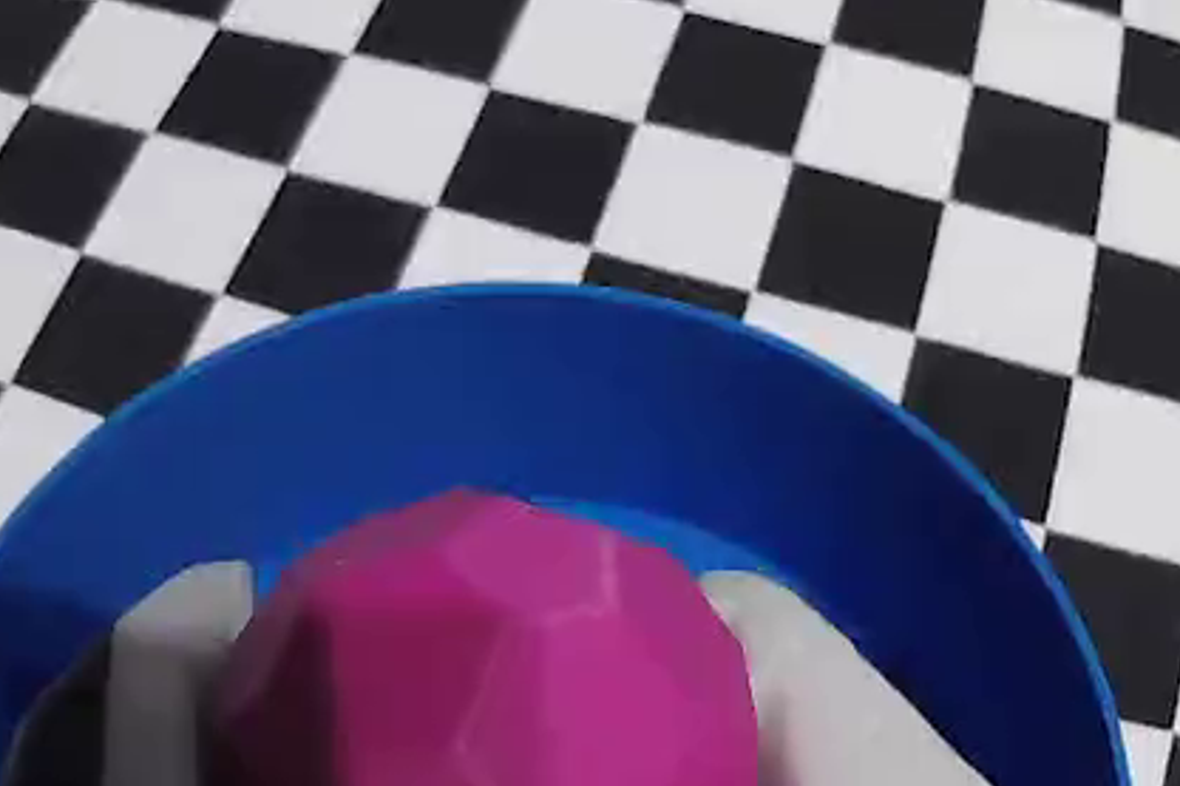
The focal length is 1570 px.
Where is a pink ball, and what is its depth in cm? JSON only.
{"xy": [486, 713], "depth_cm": 8.3}
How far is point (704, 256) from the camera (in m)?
0.186
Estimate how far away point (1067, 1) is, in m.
0.206
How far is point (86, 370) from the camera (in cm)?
18.0
